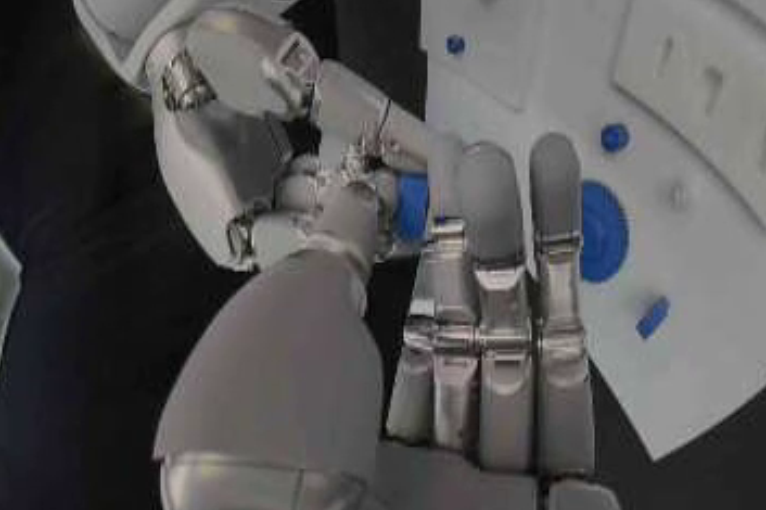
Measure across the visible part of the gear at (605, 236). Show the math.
Real size: about 5.0 cm
Edges: (605, 187), (605, 281)
Apparent size = 281 - 187 = 94 px
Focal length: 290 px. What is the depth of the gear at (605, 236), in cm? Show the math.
Depth = focal length * real size / apparent size = 290 * 5.0 / 94 = 15.4 cm
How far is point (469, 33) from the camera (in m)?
0.212
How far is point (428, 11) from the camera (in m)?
0.247
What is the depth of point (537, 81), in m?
0.179
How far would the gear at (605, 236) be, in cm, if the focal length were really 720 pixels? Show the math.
Depth = focal length * real size / apparent size = 720 * 5.0 / 94 = 38.3 cm
